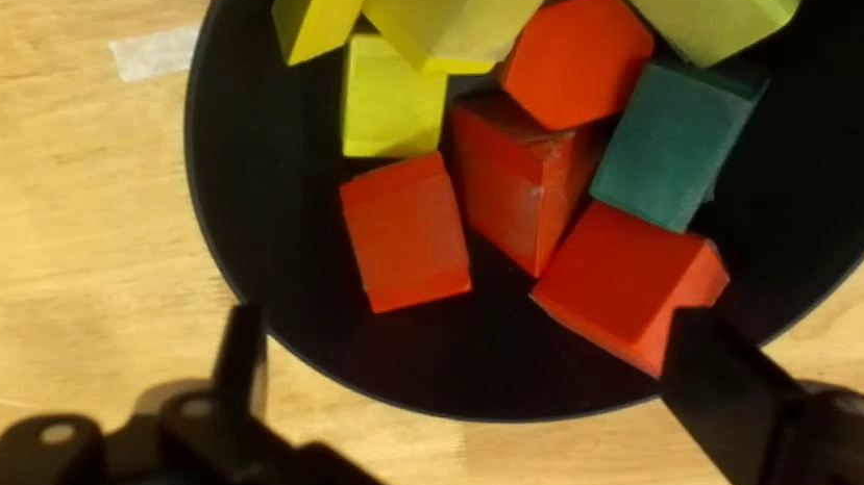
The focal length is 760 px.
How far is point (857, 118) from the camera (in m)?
0.189
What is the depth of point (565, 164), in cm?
21.3
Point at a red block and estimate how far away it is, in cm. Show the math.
Position in the image: (625, 279)
Endpoints: (595, 343), (661, 230)
Apparent size = sqrt((661 - 595)**2 + (343 - 230)**2) = 131 px
Actual size ~ 3.6 cm
Depth = focal length * actual size / apparent size = 760 * 3.6 / 131 = 20.9 cm
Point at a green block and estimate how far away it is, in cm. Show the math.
Position in the image: (675, 148)
Endpoints: (638, 216), (708, 70)
Apparent size = sqrt((708 - 638)**2 + (216 - 70)**2) = 162 px
Actual size ~ 4.2 cm
Depth = focal length * actual size / apparent size = 760 * 4.2 / 162 = 19.7 cm
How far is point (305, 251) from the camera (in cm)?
23.1
